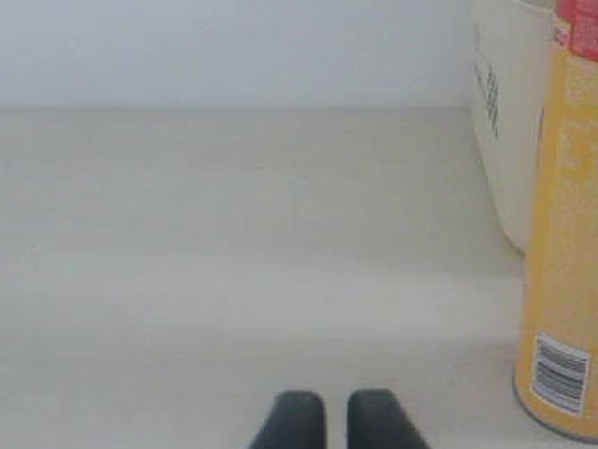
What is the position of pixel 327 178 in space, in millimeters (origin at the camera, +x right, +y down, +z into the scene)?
(19, -30, 580)

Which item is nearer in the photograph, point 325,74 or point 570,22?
point 570,22

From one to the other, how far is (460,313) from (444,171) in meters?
0.161

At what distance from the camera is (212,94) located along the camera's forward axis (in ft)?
2.249

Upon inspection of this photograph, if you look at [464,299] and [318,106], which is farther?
[318,106]

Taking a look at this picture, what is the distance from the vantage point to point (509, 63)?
439 mm

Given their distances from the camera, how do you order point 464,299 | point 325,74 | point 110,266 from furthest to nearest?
point 325,74
point 110,266
point 464,299

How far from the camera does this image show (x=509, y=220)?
483 mm

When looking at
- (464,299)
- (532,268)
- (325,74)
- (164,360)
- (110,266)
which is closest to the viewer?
(532,268)

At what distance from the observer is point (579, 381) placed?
346 mm

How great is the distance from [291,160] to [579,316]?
0.305 meters

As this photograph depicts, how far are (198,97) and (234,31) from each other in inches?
2.42

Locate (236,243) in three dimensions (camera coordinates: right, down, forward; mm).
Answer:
(-36, 11, 514)

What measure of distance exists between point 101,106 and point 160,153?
101mm

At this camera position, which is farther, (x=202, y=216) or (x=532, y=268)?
(x=202, y=216)

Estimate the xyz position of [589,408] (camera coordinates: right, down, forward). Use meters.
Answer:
(0.118, 0.074, 0.351)

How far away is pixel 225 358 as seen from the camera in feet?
1.386

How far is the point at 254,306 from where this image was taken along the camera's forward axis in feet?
1.502

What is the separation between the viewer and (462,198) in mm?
547

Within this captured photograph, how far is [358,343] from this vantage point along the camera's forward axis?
16.77 inches

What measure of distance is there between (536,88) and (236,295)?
18.5 centimetres

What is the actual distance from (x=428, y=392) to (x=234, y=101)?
35.6 centimetres

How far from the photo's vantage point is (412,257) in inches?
19.31
